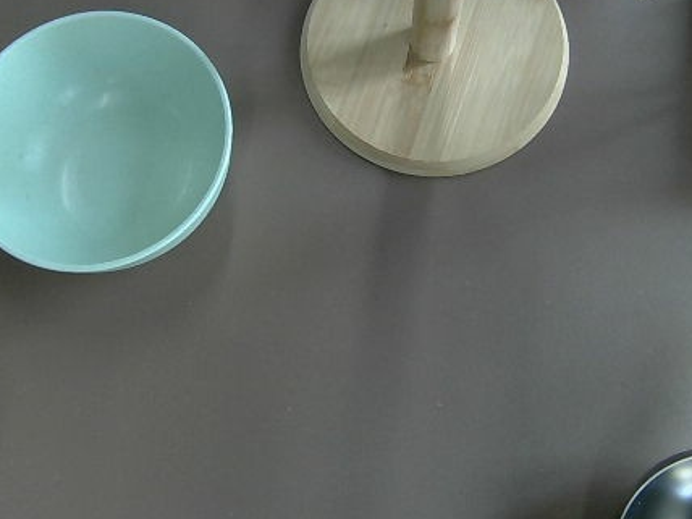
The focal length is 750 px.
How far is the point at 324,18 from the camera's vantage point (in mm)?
418

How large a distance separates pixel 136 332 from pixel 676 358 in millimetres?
278

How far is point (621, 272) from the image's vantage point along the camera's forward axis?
392 millimetres

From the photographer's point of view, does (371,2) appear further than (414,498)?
Yes

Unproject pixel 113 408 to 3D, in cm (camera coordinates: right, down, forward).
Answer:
(-11.8, 7.6, 38.5)

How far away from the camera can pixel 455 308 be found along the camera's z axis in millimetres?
391

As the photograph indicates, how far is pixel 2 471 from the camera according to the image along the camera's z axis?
14.97 inches

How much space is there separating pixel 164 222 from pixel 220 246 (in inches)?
1.32

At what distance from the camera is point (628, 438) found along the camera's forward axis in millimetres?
373

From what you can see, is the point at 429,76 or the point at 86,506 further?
the point at 429,76

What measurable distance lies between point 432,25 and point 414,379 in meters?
0.18

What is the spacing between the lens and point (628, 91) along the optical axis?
1.361 feet

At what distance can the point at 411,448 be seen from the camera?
0.38 meters

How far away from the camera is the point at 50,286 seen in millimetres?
402

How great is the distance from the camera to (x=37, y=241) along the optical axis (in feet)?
1.20

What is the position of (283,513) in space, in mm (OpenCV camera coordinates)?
(-30, 124, 371)

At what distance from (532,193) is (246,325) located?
16.9 cm

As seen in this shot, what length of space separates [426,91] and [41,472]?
281 mm

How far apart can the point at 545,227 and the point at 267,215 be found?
0.15 m

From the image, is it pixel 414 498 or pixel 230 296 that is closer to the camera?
pixel 414 498

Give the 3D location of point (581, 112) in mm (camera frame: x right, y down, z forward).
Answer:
(131, -82, 413)
